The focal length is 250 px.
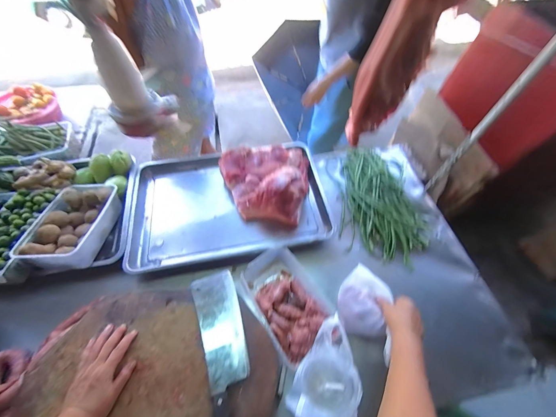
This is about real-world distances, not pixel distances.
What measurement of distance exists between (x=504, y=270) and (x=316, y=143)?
1.38 m

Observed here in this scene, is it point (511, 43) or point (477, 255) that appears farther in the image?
point (477, 255)

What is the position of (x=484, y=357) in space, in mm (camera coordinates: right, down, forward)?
(492, 354, 583)

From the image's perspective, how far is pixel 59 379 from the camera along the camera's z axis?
48.1cm

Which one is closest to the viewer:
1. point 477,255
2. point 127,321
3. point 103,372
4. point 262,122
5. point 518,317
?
point 103,372

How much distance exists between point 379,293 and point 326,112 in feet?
3.12

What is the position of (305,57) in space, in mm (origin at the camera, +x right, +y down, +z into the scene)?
(203, -1110, 1806)

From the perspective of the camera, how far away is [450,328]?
0.61 metres

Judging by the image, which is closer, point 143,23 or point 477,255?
point 143,23

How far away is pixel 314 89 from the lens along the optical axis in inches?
42.17

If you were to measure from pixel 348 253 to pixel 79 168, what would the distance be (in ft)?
2.98

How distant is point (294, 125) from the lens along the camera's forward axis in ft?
5.99

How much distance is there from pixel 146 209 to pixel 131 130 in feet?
1.45

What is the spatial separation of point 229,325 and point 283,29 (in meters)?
1.94

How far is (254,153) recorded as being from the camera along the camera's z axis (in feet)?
2.70

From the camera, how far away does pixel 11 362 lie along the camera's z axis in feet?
1.82

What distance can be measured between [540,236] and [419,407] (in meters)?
1.62

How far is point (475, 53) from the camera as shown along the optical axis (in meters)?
1.23

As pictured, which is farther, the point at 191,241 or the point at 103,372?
the point at 191,241

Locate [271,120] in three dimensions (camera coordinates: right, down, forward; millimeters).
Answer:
(-54, -755, 2111)

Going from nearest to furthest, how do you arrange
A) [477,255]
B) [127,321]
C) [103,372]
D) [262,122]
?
[103,372]
[127,321]
[477,255]
[262,122]

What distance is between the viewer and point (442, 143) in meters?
1.35

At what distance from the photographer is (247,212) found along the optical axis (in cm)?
74.4
